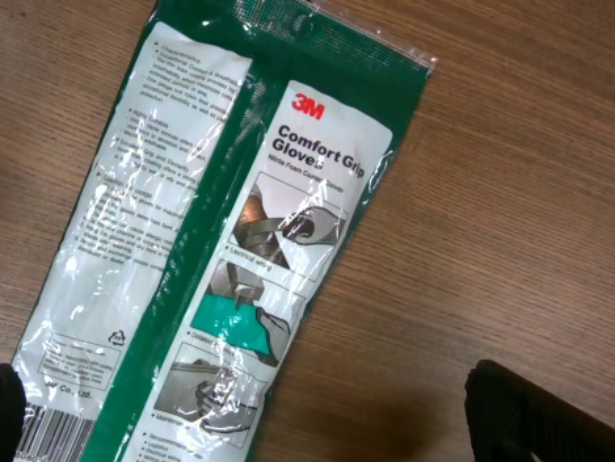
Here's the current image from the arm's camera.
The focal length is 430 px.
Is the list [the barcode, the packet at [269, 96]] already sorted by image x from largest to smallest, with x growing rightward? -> no
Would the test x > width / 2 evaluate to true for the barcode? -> no
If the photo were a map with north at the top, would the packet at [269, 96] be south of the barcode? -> no
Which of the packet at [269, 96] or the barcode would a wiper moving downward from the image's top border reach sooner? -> the packet
